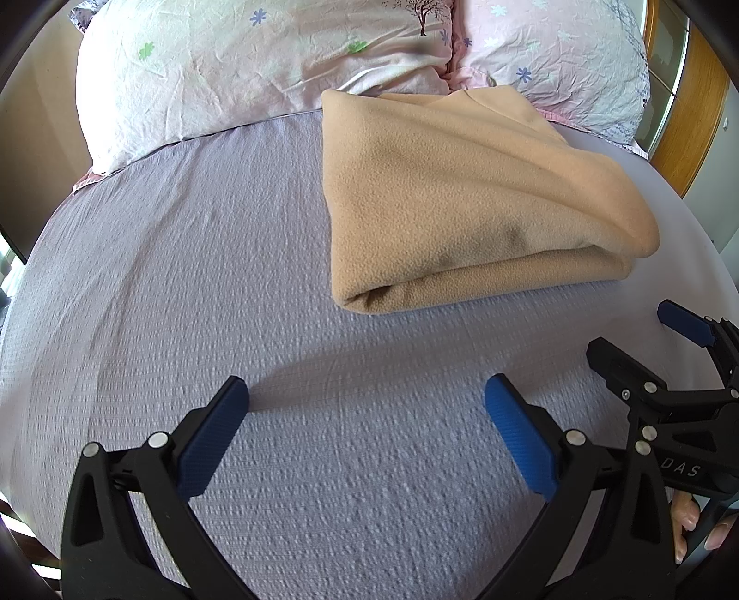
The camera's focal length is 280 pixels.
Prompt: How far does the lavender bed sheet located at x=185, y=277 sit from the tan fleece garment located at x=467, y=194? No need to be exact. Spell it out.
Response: fifteen centimetres

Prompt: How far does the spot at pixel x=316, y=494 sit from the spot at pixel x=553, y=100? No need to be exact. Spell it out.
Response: fifty-three centimetres

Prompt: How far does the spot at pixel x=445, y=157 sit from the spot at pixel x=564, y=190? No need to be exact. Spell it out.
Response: seven centimetres

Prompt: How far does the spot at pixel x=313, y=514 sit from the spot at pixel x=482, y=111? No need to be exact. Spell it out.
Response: thirty centimetres

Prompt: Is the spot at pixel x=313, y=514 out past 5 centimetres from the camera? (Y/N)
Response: Y

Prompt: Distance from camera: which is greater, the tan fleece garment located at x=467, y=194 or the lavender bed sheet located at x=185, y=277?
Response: the lavender bed sheet

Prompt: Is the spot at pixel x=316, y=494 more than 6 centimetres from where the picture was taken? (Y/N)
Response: Y

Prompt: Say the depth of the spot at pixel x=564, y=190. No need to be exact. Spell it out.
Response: twelve centimetres

